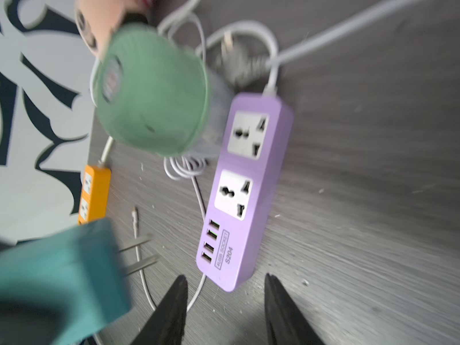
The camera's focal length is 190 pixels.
What forward distance along the tool axis separates the fingertips from the purple power strip @ <246, 191>? Use cm. Round it. Answer in a sentence. Answer: Counting only the direction the gripper points, the purple power strip @ <246, 191> is ahead of the jaw tips by 8 cm.
Does the mint green grinder @ <154, 96> appear on the left or right relative to the tool tip? Answer in a sentence. Answer: To reach the mint green grinder @ <154, 96>, the hand has to go left.
Could you say whether the teal plug adapter @ <52, 274> or the orange power strip @ <94, 194> is closer to the end effector tips? Answer in a sentence. Answer: Of the orange power strip @ <94, 194> and the teal plug adapter @ <52, 274>, the fingertips are closer to the teal plug adapter.
gripper cam: up or down to line up with the mint green grinder @ <154, 96>? Answer in a sentence. Answer: Seen from the hand camera, aiming at the mint green grinder @ <154, 96> calls for a shift up.
Which way is the purple power strip @ <246, 191>, left or right of the gripper jaws? Answer in a sentence. Answer: From the hand's current position, the purple power strip @ <246, 191> is to the right.
